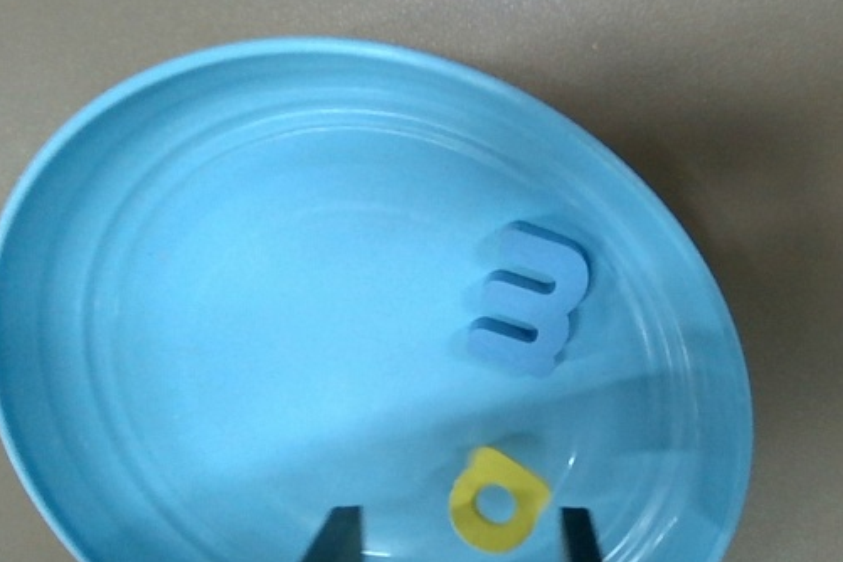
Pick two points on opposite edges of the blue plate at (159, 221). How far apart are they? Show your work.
True size ≈ 18.9 cm
Edges: (3, 209), (735, 522)
Size in the image = sqrt((735 - 3)^2 + (522 - 209)^2) = 796 px
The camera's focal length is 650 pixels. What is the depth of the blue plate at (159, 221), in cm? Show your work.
Distance = focal length * true size / size in the image = 650 * 18.9 / 796 = 15.4 cm
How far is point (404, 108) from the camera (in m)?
0.143
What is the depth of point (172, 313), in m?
0.178
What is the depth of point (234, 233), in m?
0.167
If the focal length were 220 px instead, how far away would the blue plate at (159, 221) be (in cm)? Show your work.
Distance = focal length * true size / size in the image = 220 * 18.9 / 796 = 5.2 cm
